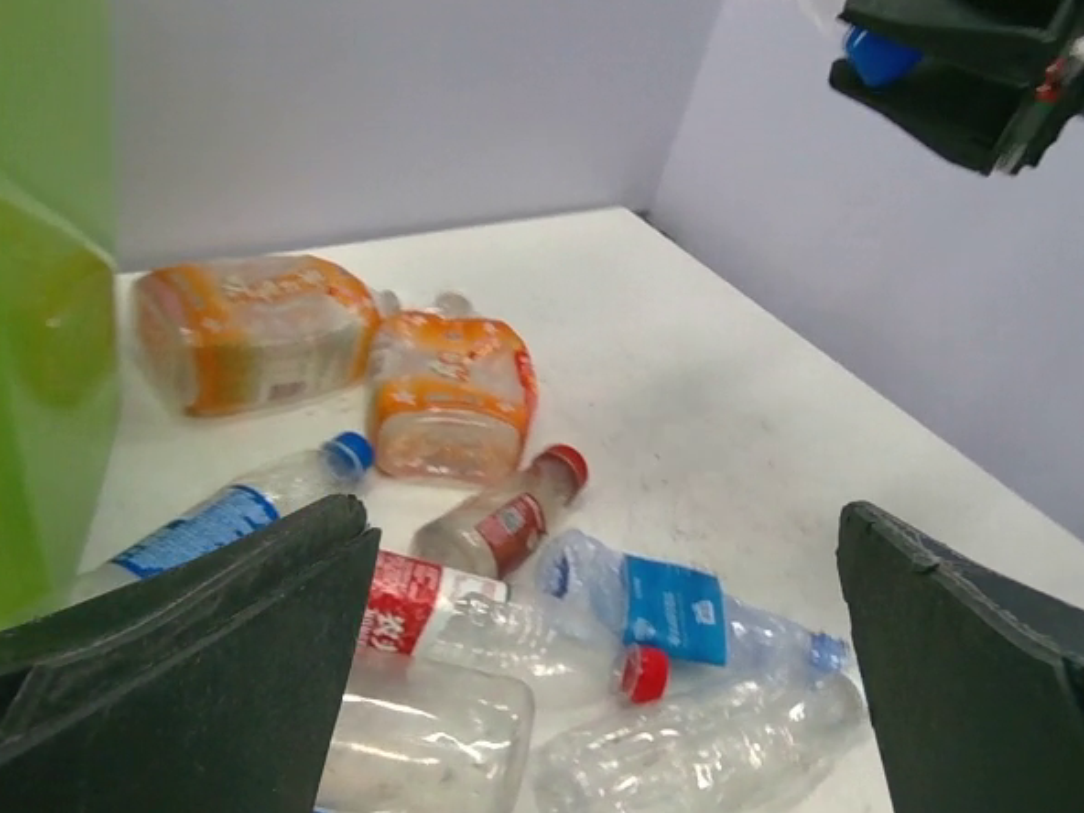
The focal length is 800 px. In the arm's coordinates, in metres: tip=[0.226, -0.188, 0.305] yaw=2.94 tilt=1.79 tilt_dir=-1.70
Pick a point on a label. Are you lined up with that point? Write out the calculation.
Label: pixel (235, 513)
Going straight down, the gripper lands: below the picture
Offset right in the picture ≈ -0.141 m
Offset up in the picture ≈ 0.192 m
Picture right, in the arm's axes = (cos(yaw), sin(yaw)) = (cos(2.94), sin(2.94)) = (-0.980, 0.200)
Picture up, in the arm's axes = (-sin(yaw), cos(yaw)) = (-0.200, -0.980)
Move = offset right × picture right + offset up × picture up = -0.141 × (-0.980, 0.200) + 0.192 × (-0.200, -0.980) = (0.100, -0.216) m
Target = tip + move = (0.226, -0.188) + (0.100, -0.216) = (0.326, -0.404) m
Distance to move = √(0.100² + (-0.216)²) = 0.238 m
Lined up (within 0.02 m)? 0.238 ≥ 0.02, so no
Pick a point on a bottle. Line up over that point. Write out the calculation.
Bottle: pixel (484, 537)
Going straight down, the gripper lands: below the picture
Offset right in the picture ≈ -0.011 m
Offset up in the picture ≈ 0.208 m
Picture right, in the arm's axes = (cos(yaw), sin(yaw)) = (cos(2.94), sin(2.94)) = (-0.980, 0.200)
Picture up, in the arm's axes = (-sin(yaw), cos(yaw)) = (-0.200, -0.980)
Move = offset right × picture right + offset up × picture up = -0.011 × (-0.980, 0.200) + 0.208 × (-0.200, -0.980) = (-0.031, -0.206) m
Target = tip + move = (0.226, -0.188) + (-0.031, -0.206) = (0.195, -0.394) m
Distance to move = √((-0.031)² + (-0.206)²) = 0.208 m
Already lined up (within 0.02 m)? 0.208 ≥ 0.02, so no
